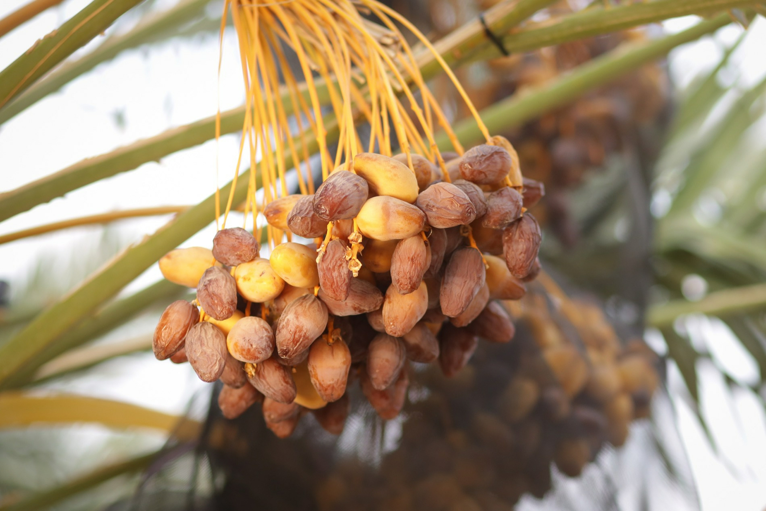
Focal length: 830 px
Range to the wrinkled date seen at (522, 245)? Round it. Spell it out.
forty-six centimetres

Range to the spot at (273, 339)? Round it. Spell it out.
forty-five centimetres

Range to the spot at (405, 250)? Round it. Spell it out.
forty-three centimetres

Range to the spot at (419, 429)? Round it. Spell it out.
sixty-five centimetres

